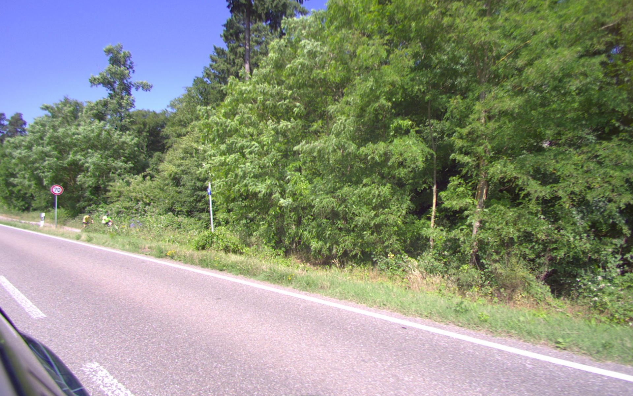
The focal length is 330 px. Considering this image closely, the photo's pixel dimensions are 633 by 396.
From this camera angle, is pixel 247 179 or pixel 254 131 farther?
pixel 254 131

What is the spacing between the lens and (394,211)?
9.45m

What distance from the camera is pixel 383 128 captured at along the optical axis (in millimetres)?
9535

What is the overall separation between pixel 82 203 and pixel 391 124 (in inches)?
1555

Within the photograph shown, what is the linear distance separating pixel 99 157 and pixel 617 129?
38.2m

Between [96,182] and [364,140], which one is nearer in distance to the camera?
[364,140]

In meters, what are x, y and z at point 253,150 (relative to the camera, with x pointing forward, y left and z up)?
(11.26, 1.99, 1.53)

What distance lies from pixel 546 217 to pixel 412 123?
12.4 feet

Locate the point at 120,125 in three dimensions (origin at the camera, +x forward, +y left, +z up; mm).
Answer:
(43487, 25218, 9096)

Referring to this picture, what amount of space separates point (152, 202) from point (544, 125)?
97.1 ft

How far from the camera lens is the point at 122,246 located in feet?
35.6

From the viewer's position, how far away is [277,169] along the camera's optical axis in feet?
38.2

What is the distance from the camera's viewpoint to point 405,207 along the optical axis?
9007 millimetres

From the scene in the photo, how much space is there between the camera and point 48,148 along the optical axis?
105 ft

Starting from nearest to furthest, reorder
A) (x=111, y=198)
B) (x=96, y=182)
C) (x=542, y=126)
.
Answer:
(x=542, y=126), (x=96, y=182), (x=111, y=198)

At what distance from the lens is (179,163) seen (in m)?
31.2

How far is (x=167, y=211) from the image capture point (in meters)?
29.3

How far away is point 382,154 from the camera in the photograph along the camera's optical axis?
9.66 meters

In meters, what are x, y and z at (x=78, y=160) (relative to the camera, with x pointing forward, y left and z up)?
(32.66, 23.17, 3.51)

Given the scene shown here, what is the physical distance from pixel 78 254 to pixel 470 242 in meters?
11.1

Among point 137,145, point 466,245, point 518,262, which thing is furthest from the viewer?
point 137,145

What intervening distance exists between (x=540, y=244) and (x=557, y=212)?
3.15 ft

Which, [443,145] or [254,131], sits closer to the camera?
[443,145]
